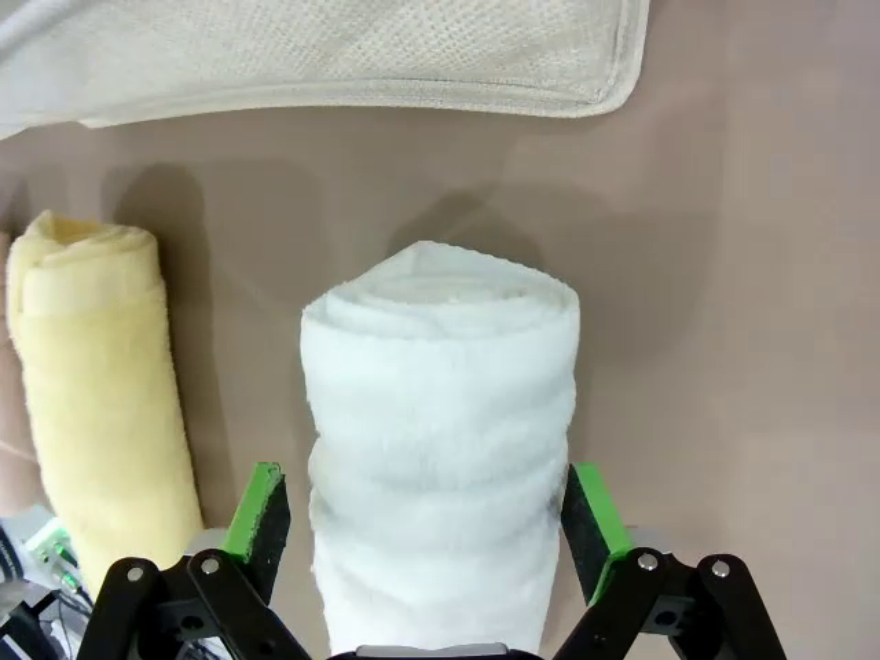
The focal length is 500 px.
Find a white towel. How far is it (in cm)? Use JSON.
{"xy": [440, 428], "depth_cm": 11.8}
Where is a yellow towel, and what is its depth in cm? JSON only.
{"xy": [102, 385], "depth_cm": 17.2}
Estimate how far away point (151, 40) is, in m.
0.09
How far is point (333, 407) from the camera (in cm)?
12.4
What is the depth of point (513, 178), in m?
0.16
